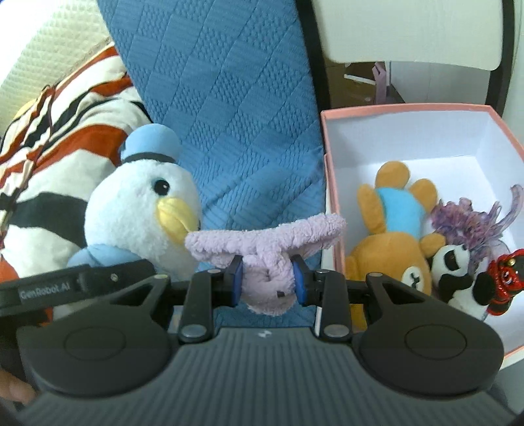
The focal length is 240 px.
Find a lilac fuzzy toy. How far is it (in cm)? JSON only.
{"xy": [265, 242], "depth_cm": 12.6}
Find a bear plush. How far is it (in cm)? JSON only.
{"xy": [393, 242], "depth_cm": 21.8}
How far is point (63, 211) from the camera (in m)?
0.323
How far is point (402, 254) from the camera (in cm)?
20.9
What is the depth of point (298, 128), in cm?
41.3
